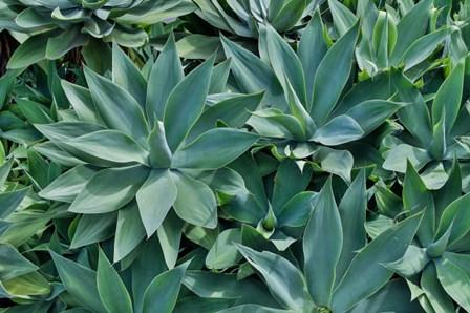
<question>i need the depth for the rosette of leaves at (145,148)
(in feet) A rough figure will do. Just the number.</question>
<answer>11</answer>
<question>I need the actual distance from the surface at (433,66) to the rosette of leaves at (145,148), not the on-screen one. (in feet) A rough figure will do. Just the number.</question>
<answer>4</answer>
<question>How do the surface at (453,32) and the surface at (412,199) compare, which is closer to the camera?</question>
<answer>surface at (412,199)</answer>
